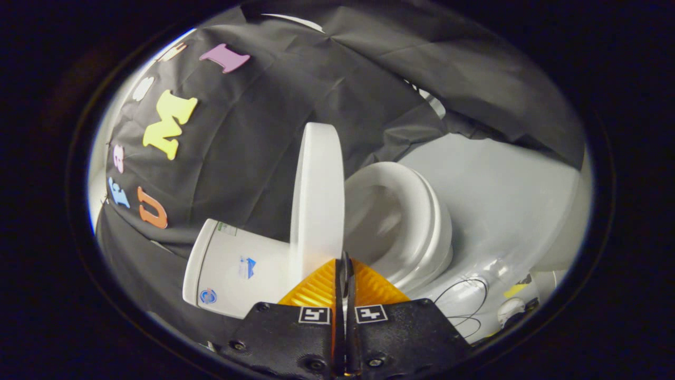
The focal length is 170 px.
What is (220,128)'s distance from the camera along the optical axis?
64.6 centimetres

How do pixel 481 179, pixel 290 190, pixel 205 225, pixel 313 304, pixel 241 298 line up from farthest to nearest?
pixel 290 190 → pixel 481 179 → pixel 205 225 → pixel 241 298 → pixel 313 304

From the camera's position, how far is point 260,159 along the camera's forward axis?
83.5 cm

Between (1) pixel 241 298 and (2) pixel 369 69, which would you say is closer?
(1) pixel 241 298

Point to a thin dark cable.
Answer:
[485,294]

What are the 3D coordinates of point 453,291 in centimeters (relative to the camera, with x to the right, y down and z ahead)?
(35.4, 35.8, 35.6)

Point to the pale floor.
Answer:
(501, 195)

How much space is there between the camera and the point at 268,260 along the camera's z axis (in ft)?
1.530

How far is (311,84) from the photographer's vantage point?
0.687 m

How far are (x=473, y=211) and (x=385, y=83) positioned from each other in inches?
31.36

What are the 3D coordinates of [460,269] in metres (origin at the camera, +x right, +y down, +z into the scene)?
(0.383, 0.285, 0.390)

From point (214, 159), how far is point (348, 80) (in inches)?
33.73

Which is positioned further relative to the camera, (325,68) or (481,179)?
(325,68)

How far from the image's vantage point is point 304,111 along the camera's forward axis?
2.564 ft

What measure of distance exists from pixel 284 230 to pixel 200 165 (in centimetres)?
78.0

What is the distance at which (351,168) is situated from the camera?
41.18 inches

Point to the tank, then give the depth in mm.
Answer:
(232, 269), 351 mm

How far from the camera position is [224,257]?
365 mm

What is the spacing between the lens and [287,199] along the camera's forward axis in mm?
1035

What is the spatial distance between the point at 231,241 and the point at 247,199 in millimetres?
555
